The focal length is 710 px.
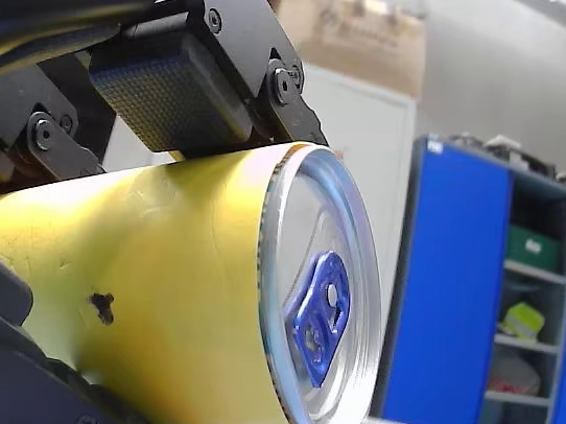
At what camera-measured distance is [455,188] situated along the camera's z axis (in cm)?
253.9

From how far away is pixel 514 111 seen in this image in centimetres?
323.9

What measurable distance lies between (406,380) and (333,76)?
108.0 centimetres

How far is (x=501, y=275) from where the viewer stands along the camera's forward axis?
2.533m

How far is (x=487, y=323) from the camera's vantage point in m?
2.470

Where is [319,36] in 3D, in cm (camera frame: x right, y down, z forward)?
(13.4, -62.8, 247.3)

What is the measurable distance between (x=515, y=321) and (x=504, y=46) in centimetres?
139.4

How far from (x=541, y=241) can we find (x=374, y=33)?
1105 mm

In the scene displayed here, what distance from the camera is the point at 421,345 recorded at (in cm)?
238.0

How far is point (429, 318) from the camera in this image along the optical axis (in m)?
2.409

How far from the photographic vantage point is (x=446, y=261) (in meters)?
2.469

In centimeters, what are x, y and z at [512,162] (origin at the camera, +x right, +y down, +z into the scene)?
(93.9, -20.5, 273.4)

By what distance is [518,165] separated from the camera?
2.712m

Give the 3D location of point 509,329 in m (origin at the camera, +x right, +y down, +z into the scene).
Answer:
(0.970, 0.490, 2.832)

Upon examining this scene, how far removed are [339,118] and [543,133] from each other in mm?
1408

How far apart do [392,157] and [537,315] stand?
1018 mm

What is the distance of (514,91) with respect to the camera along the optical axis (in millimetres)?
3270

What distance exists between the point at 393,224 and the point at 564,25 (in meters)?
1.983
